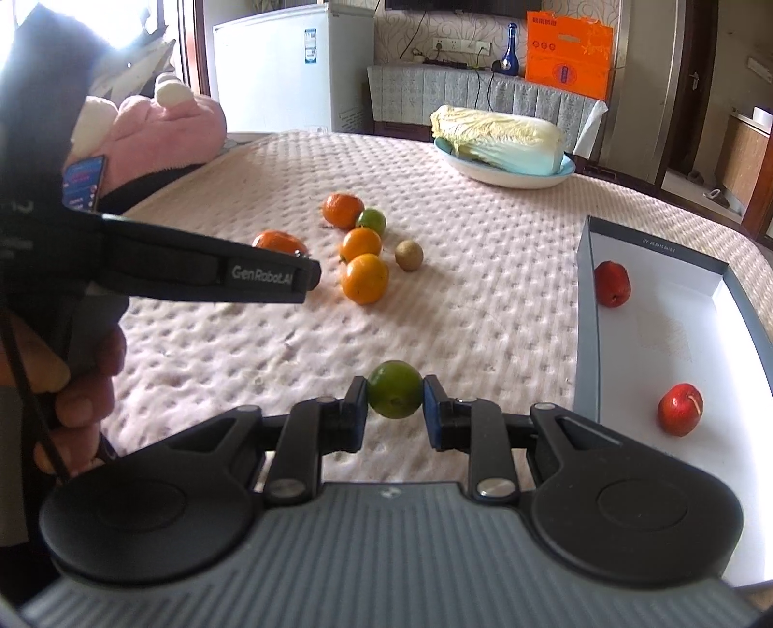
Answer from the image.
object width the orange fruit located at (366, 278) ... 0.031 m
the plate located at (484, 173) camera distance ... 0.403 m
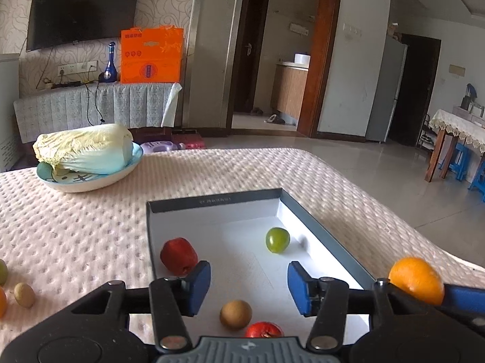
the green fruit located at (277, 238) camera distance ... 0.266 m
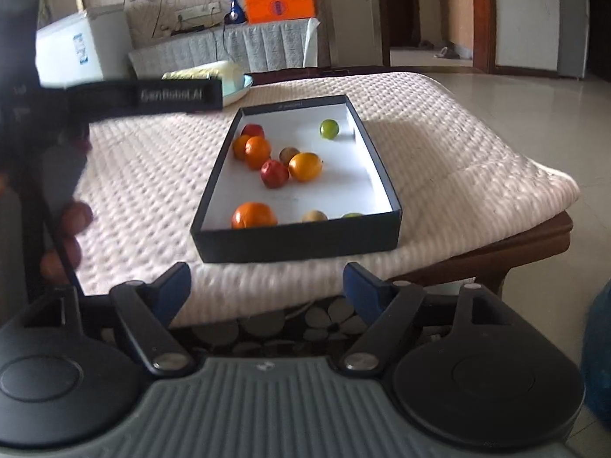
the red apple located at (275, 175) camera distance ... 0.351 m
